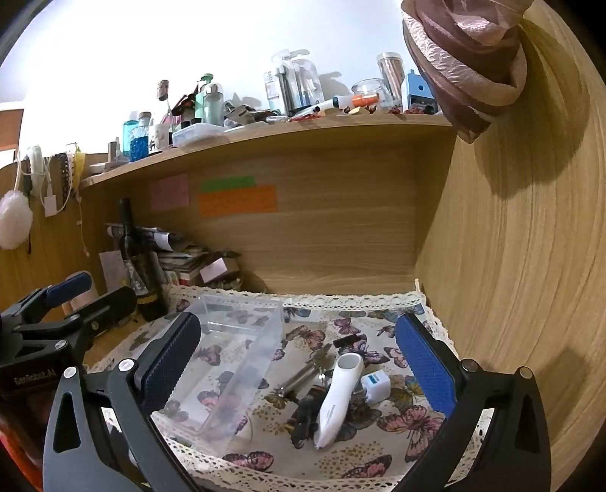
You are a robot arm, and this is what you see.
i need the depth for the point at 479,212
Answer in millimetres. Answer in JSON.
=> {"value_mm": 212}
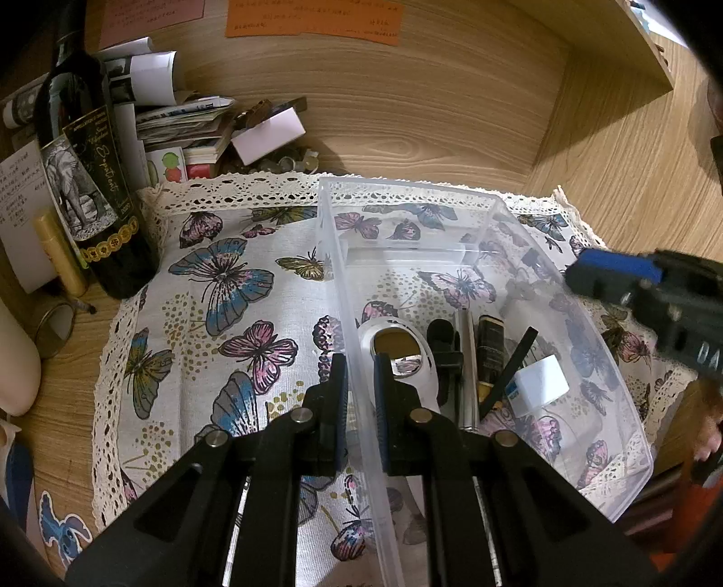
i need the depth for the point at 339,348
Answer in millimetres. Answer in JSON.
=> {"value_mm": 180}
